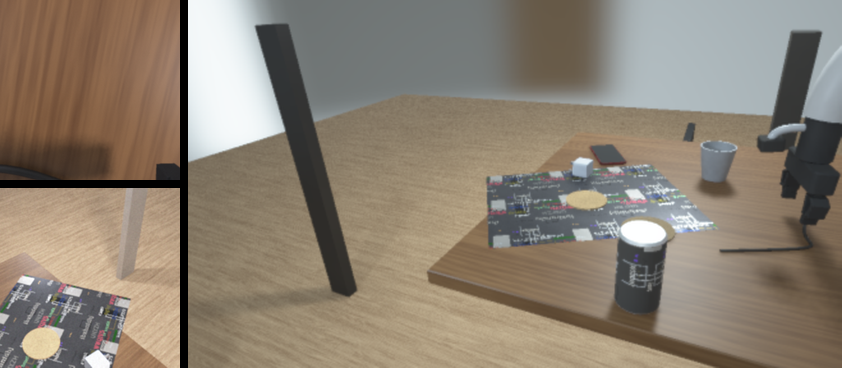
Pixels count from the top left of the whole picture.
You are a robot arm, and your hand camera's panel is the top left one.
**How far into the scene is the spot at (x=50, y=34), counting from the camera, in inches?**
5.6 inches.

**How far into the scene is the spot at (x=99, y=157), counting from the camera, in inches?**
6.1 inches.

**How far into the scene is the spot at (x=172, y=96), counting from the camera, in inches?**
6.1 inches.

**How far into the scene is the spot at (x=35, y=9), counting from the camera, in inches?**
5.5 inches.

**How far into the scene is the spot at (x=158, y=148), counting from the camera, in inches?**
6.3 inches.

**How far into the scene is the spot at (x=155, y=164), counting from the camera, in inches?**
6.3 inches.

